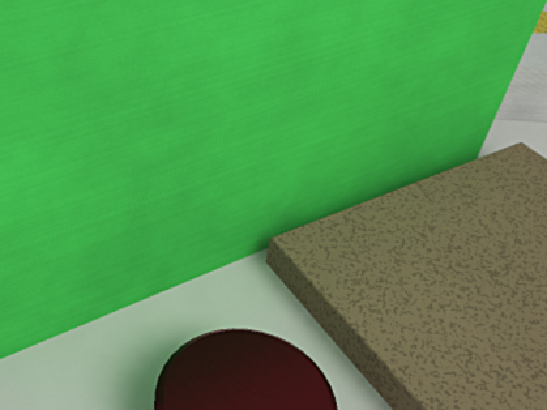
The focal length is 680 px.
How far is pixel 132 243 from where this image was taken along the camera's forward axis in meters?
0.352

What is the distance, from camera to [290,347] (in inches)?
13.29

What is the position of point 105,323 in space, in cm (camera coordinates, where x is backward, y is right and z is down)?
(-37.2, -9.5, 6.7)

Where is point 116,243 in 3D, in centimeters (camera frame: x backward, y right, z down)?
(-34.4, -8.1, 2.0)

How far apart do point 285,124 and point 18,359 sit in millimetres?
191

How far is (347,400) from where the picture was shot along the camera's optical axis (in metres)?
0.362

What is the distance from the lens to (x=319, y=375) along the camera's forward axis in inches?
12.93

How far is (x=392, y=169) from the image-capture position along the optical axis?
1.531 feet

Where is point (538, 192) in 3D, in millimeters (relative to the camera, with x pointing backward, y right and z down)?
(-477, 169, -8)

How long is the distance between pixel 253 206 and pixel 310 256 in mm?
44

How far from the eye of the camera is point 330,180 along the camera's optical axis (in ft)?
1.413

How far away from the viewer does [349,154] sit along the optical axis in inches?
16.71

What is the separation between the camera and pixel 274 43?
1.068ft

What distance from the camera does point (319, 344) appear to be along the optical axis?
38.6 cm
